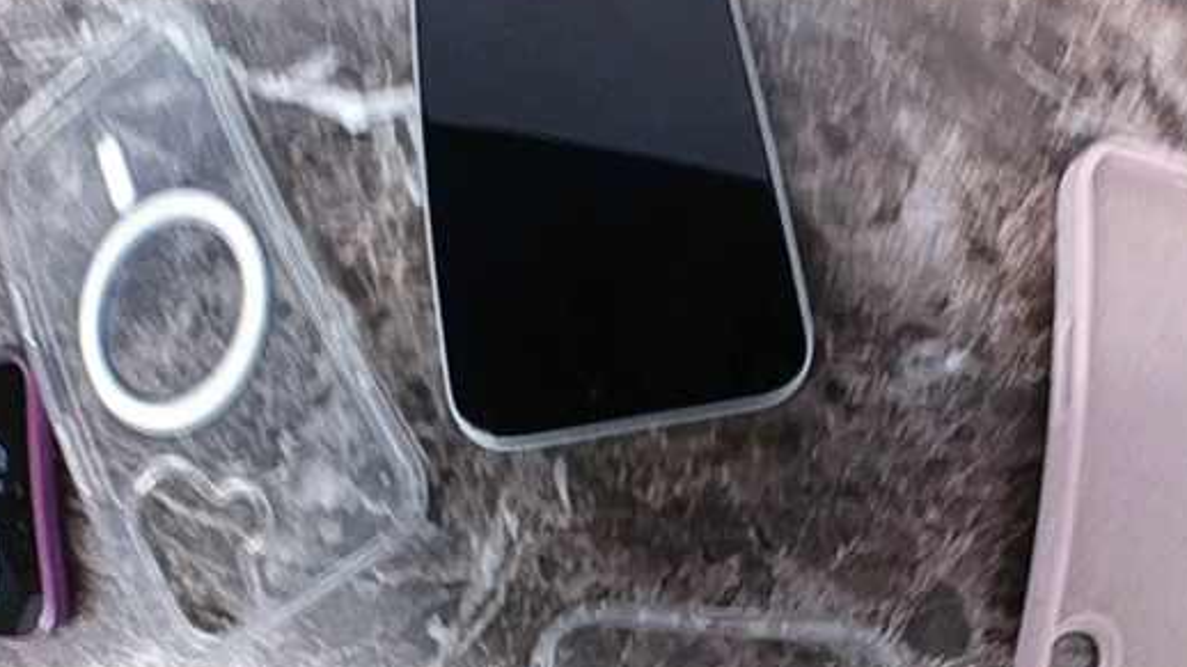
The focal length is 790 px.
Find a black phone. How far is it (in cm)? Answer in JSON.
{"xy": [603, 143], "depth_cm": 15.5}
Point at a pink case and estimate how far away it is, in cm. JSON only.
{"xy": [1176, 464], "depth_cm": 15.6}
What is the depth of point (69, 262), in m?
0.155
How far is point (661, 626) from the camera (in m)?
0.153
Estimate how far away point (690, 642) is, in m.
0.153
